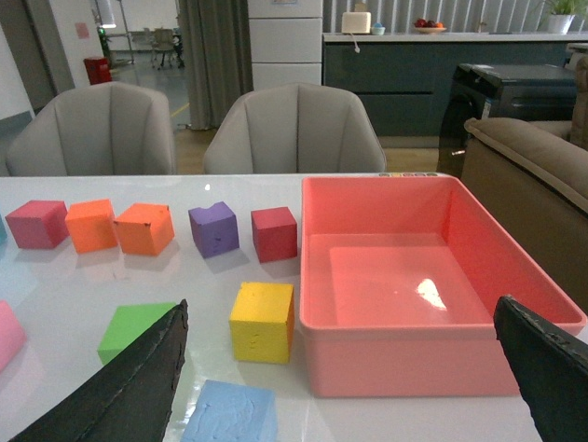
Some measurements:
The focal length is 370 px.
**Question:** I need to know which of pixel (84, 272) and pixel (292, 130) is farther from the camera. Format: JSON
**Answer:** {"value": "pixel (292, 130)"}

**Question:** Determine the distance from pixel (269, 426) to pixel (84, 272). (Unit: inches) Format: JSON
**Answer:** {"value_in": 15.8}

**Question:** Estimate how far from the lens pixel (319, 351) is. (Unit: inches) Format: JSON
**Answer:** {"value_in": 12.9}

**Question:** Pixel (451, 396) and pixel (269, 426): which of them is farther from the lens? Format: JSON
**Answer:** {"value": "pixel (451, 396)"}

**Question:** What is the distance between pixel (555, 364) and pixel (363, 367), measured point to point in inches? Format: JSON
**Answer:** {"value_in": 11.2}

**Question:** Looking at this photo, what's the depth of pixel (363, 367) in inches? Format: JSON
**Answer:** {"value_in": 13.4}

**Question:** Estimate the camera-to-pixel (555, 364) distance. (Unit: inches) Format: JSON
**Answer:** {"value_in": 3.0}

